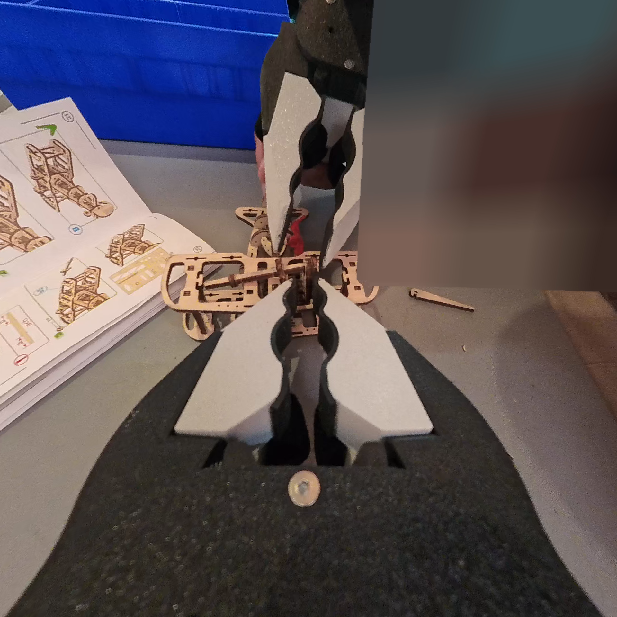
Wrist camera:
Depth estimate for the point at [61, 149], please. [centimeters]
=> 18.9 cm.
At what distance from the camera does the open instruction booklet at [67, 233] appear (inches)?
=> 7.9 in.
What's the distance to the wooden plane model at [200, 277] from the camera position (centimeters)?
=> 15.2 cm.
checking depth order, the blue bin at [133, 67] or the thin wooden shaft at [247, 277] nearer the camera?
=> The thin wooden shaft.
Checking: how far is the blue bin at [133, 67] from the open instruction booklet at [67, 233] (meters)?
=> 0.168 m.
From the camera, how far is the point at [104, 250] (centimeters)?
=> 19.7 cm.
